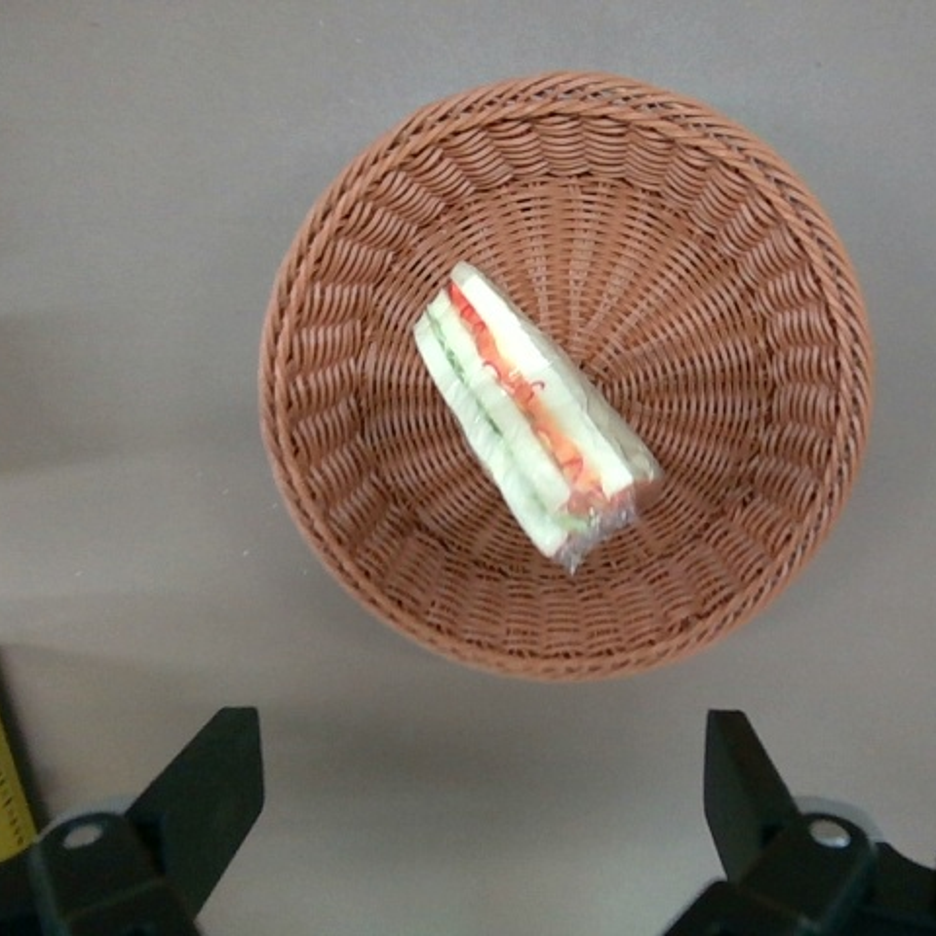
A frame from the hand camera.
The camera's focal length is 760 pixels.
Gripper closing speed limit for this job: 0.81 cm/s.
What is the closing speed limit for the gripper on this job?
The gripper's closing speed limit is 0.81 cm/s.
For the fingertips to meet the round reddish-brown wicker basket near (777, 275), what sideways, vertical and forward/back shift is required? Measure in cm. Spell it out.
Thirteen centimetres to the right; eleven centimetres up; twenty-two centimetres forward.
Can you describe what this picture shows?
A wrapped sandwich lies in a round reddish-brown woven basket on a plain grey surface, with two black gripper fingers at the bottom of the view.
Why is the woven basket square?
The basket isn't square; it is round.
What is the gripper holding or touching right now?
Nothing; its fingers are open and empty.
